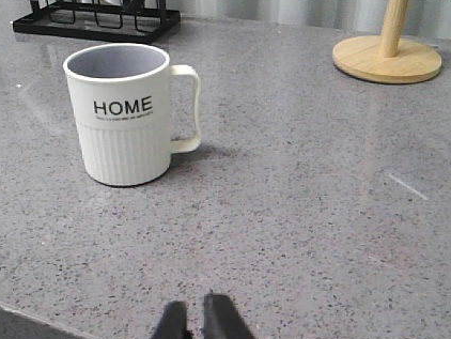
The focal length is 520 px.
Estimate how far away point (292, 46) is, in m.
0.689
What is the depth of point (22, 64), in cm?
68.4
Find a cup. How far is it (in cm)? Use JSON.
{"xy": [118, 81], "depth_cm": 35.2}
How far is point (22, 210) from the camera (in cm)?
39.8
